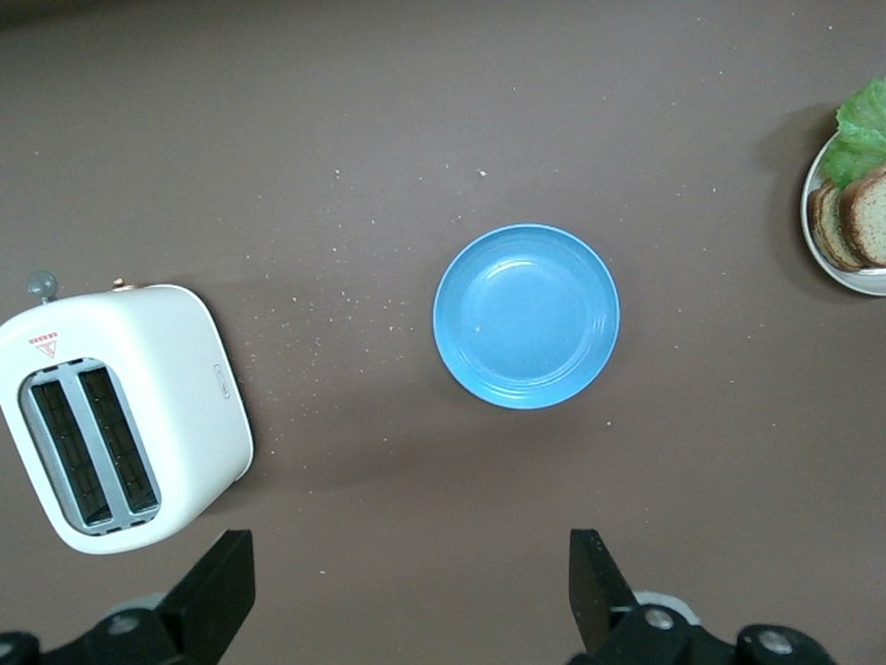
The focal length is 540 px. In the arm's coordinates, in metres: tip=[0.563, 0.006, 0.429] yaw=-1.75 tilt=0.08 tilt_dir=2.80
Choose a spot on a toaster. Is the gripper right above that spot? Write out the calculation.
Toaster: pixel (121, 402)
Where the gripper would land: (443, 332)
Offset right in the picture ≈ -0.264 m
Offset up in the picture ≈ -0.031 m
Picture right, in the arm's axes = (cos(yaw), sin(yaw)) = (cos(-1.75), sin(-1.75)) = (-0.178, -0.984)
Picture up, in the arm's axes = (-sin(yaw), cos(yaw)) = (0.984, -0.178)
Move = offset right × picture right + offset up × picture up = -0.264 × (-0.178, -0.984) + (-0.031) × (0.984, -0.178) = (0.016, 0.265) m
Target = tip + move = (0.563, 0.006) + (0.016, 0.265) = (0.579, 0.271) m
Distance to move = √(0.016² + 0.265²) = 0.265 m
Lined up (within 0.02 m)? 0.265 ≥ 0.02, so no
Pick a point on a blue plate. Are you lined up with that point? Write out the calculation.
Blue plate: pixel (528, 297)
Where the gripper would land: (443, 332)
Offset right in the picture ≈ 0.093 m
Offset up in the picture ≈ 0.035 m
Picture right, in the arm's axes = (cos(yaw), sin(yaw)) = (cos(-1.75), sin(-1.75)) = (-0.178, -0.984)
Picture up, in the arm's axes = (-sin(yaw), cos(yaw)) = (0.984, -0.178)
Move = offset right × picture right + offset up × picture up = 0.093 × (-0.178, -0.984) + 0.035 × (0.984, -0.178) = (0.018, -0.098) m
Target = tip + move = (0.563, 0.006) + (0.018, -0.098) = (0.581, -0.092) m
Distance to move = √(0.018² + (-0.098)²) = 0.100 m
Lined up (within 0.02 m)? 0.100 ≥ 0.02, so no
